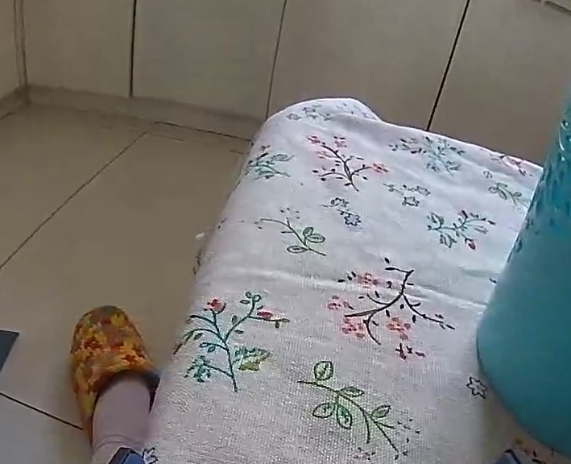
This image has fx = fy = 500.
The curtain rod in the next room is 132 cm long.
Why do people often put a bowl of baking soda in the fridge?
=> It helps absorb unwanted smells from the food stored inside.
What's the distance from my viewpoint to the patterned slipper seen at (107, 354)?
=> roughly 56.5 cm
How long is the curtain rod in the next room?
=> 132 cm
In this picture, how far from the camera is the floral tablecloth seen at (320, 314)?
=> roughly 19.2 cm
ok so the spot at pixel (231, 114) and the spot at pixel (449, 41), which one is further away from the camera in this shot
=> the spot at pixel (231, 114)
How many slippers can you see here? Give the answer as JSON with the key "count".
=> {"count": 1}
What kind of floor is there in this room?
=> Pale tiled floor
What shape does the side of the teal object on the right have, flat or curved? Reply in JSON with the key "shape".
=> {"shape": "curved"}
